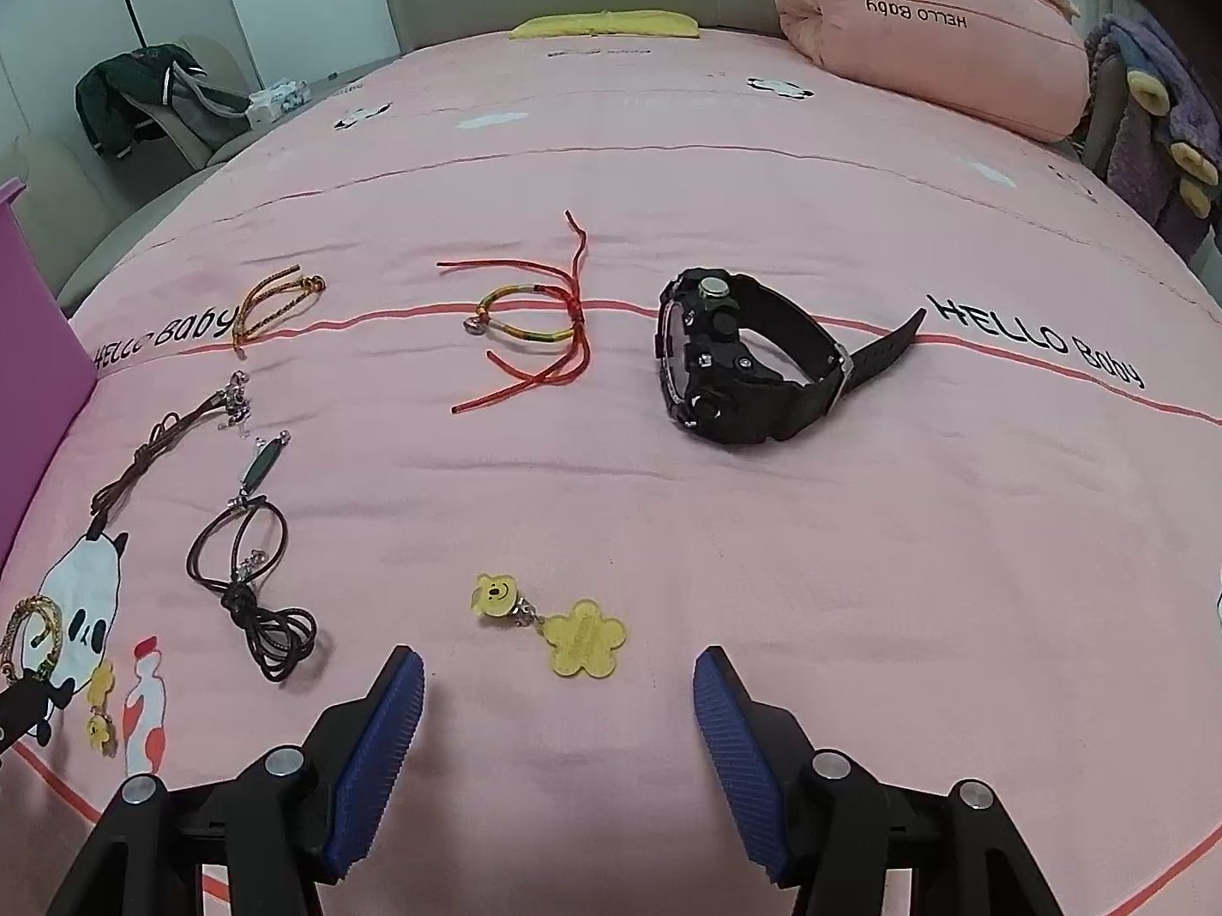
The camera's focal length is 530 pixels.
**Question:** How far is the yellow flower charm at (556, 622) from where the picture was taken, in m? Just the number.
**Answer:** 0.139

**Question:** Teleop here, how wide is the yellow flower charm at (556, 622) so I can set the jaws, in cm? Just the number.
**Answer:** 2.0

